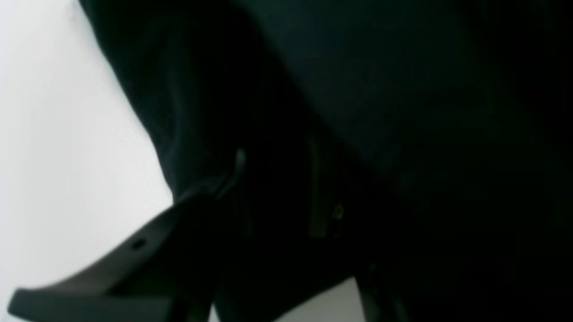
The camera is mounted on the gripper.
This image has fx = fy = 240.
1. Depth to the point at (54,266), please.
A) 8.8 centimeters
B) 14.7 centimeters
B) 14.7 centimeters
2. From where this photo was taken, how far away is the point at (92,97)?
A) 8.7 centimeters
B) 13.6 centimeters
B) 13.6 centimeters
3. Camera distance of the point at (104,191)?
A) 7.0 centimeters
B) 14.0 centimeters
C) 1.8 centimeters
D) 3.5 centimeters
B) 14.0 centimeters
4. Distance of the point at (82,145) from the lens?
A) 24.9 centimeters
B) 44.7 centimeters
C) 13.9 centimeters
C) 13.9 centimeters
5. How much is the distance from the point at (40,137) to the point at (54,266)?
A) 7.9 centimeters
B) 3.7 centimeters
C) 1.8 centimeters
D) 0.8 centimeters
A) 7.9 centimeters
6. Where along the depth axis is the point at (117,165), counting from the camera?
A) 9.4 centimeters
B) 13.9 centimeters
B) 13.9 centimeters
